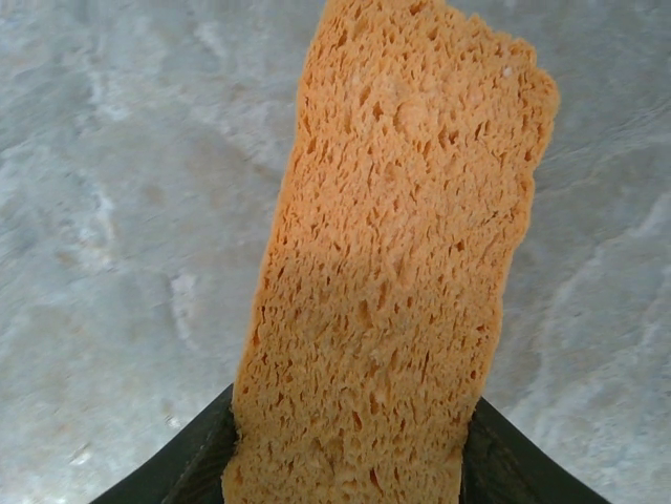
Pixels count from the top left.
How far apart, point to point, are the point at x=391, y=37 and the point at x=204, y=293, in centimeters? 10 cm or so.
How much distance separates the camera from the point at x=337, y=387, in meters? It's 0.07 m away.
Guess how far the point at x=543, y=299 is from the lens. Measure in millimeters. Its depth is about 142 mm.
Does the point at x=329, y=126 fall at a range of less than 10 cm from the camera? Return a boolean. true
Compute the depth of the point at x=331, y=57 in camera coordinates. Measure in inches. Close to 3 in.
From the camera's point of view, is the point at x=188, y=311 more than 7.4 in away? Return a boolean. false
